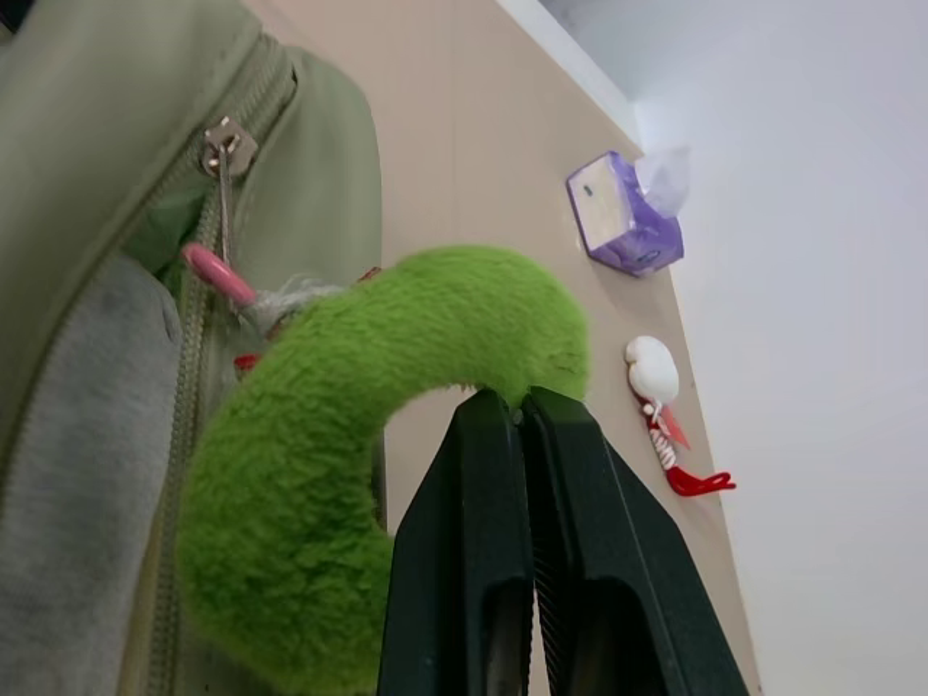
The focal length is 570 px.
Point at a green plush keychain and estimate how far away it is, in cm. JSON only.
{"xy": [284, 550], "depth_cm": 7.9}
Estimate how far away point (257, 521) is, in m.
0.078
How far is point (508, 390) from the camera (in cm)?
9.1
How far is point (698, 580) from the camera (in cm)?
6.2
